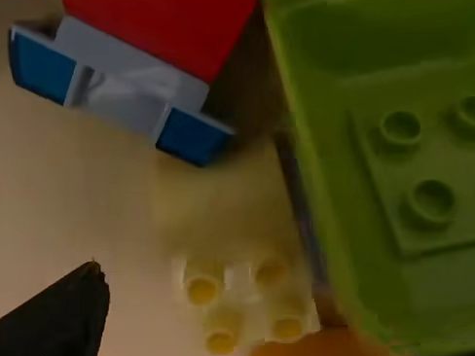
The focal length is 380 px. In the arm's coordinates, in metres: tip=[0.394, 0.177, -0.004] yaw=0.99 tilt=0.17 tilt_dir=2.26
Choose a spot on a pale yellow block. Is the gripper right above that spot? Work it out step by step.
Pale yellow block: pixel (234, 285)
Going straight down, the gripper lands at: (243, 284)
Offset right in the image ~ -0.002 m
Offset up in the image ~ 0.002 m
Image right, in the arm's axes = (cos(yaw), sin(yaw)) = (cos(0.99), sin(0.99)) = (0.549, 0.836)
Image up, in the arm's axes = (-sin(yaw), cos(yaw)) = (-0.836, 0.549)
Move = offset right * image right + offset up * image up = -0.002 * (0.549, 0.836) + 0.002 * (-0.836, 0.549) = (-0.003, -0.001) m
Goal = tip + move = (0.394, 0.177) + (-0.003, -0.001) = (0.391, 0.176) m
Length of the move = sqrt((-0.003)**2 + (-0.001)**2) = 0.003 m
Lined up (within 0.02 m)? 0.003 < 0.02, so yes
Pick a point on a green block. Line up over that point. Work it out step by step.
Green block: pixel (429, 144)
Going straight down, the gripper lands at: (243, 284)
Offset right in the image ~ 0.040 m
Offset up in the image ~ 0.038 m
Image right, in the arm's axes = (cos(yaw), sin(yaw)) = (cos(0.99), sin(0.99)) = (0.549, 0.836)
Image up, in the arm's axes = (-sin(yaw), cos(yaw)) = (-0.836, 0.549)
Move = offset right * image right + offset up * image up = 0.040 * (0.549, 0.836) + 0.038 * (-0.836, 0.549) = (-0.010, 0.054) m
Goal = tip + move = (0.394, 0.177) + (-0.010, 0.054) = (0.384, 0.231) m
Length of the move = sqrt((-0.010)**2 + 0.054**2) = 0.055 m
Lined up to begin with (within 0.02 m)? 0.055 >= 0.02, so no
